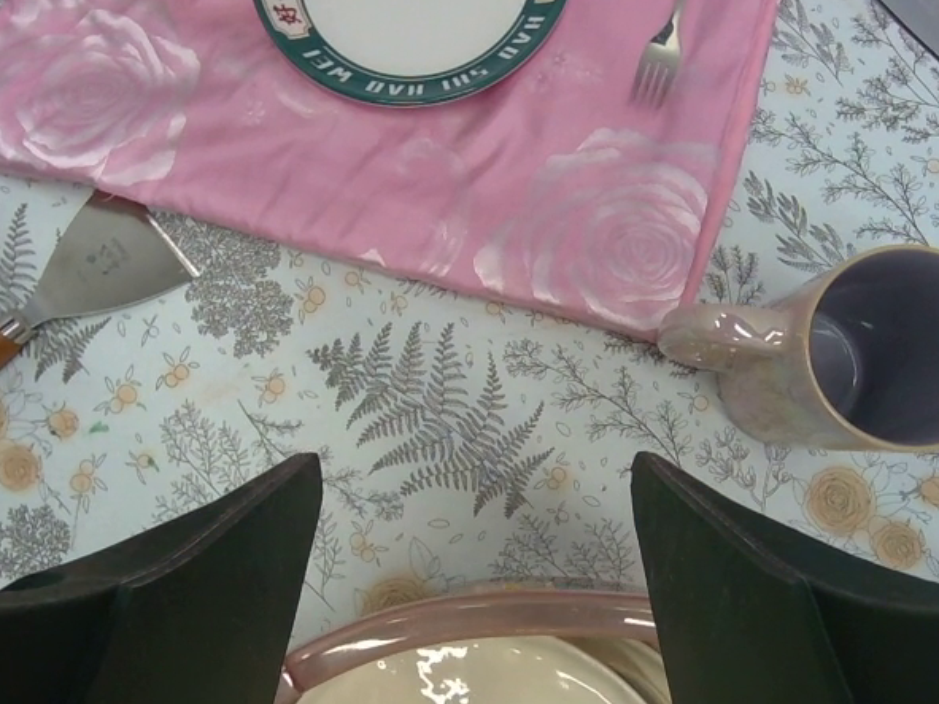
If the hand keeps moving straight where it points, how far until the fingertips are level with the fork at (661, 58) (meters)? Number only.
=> 0.316
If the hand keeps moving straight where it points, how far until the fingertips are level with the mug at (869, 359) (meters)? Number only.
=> 0.150
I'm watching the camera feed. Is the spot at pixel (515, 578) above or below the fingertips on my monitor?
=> below
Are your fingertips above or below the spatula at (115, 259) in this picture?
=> below
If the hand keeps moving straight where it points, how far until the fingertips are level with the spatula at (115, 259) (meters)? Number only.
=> 0.226
